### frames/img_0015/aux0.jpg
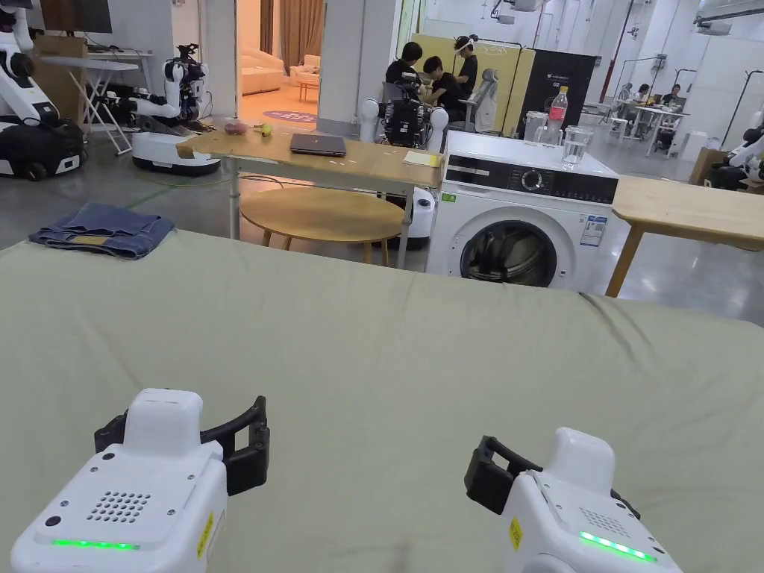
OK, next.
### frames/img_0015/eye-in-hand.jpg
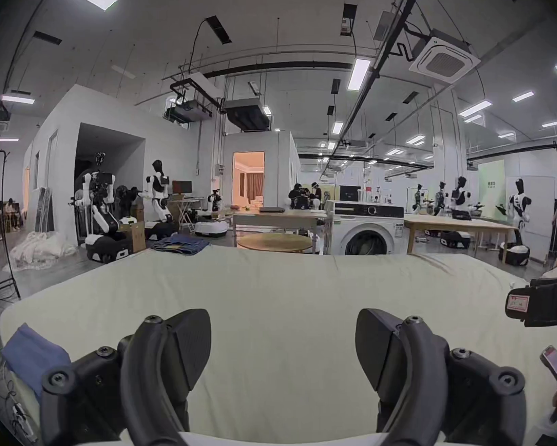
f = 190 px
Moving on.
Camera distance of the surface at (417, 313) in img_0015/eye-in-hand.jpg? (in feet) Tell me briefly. Close to 1.3 ft.
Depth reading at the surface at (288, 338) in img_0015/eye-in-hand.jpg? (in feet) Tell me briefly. The depth is 1.2 ft.
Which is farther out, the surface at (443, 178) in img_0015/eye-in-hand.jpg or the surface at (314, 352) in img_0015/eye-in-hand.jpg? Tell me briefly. The surface at (443, 178) in img_0015/eye-in-hand.jpg, by depth.
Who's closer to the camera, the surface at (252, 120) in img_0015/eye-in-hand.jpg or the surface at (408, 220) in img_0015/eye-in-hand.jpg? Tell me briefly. the surface at (408, 220) in img_0015/eye-in-hand.jpg
